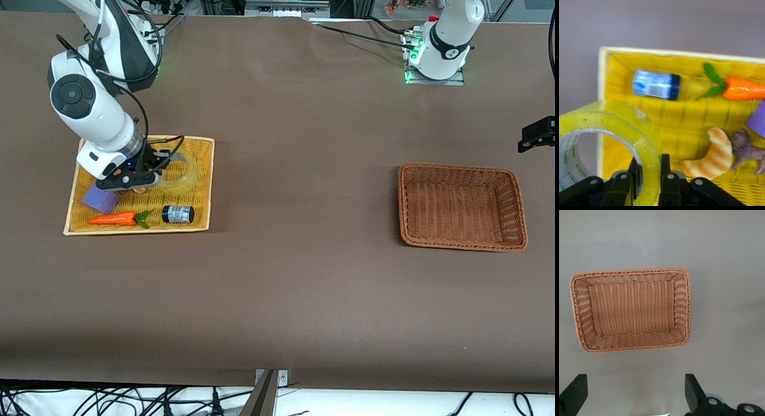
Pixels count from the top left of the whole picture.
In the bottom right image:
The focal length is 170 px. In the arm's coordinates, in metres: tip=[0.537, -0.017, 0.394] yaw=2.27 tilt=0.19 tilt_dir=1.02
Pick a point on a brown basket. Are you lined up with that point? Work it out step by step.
Brown basket: at (630, 311)
Where the gripper would land: (636, 302)
Gap right in the image ≈ -0.019 m
Gap up in the image ≈ -0.027 m
Image right, in the arm's axes = (cos(yaw), sin(yaw)) = (cos(2.27), sin(2.27)) = (-0.644, 0.765)
Image up, in the arm's axes = (-sin(yaw), cos(yaw)) = (-0.765, -0.644)
Move = gap right × image right + gap up × image up = -0.019 × (-0.644, 0.765) + (-0.027) × (-0.765, -0.644) = (0.033, 0.003) m
Goal = tip + move = (0.537, -0.017) + (0.033, 0.003) = (0.570, -0.014) m
Distance to move = √(0.033² + 0.003²) = 0.033 m
Lined up (within 0.02 m)? 0.033 ≥ 0.02, so no
